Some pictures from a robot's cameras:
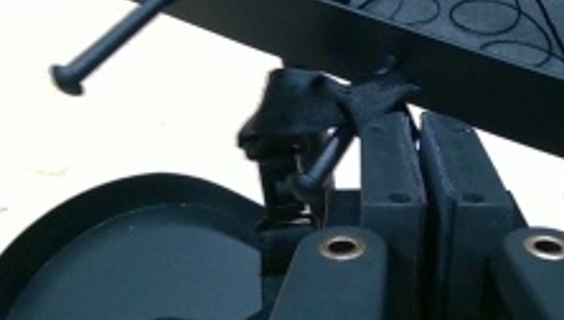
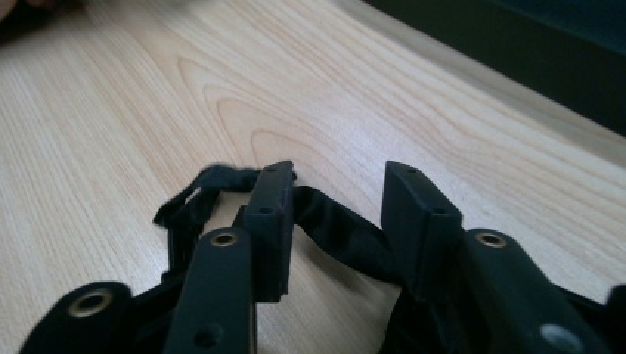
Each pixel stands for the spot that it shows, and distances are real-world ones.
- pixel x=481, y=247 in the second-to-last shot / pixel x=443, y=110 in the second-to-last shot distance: 5.0 centimetres
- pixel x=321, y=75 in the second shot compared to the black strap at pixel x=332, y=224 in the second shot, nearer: The black strap at pixel x=332, y=224 in the second shot
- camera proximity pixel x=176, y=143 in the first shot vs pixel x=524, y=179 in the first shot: Pixel x=524, y=179 in the first shot
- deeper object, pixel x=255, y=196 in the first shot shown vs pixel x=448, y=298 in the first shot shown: Pixel x=255, y=196 in the first shot shown
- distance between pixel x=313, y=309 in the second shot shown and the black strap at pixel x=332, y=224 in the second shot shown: 3.1 centimetres
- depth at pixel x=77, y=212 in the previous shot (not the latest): 32.4 centimetres
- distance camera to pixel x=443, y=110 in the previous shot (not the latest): 12.0 centimetres
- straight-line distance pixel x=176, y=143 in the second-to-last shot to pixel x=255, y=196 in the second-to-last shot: 7.2 centimetres
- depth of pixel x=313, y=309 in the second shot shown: 10.7 centimetres
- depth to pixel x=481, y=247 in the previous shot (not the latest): 7.7 centimetres
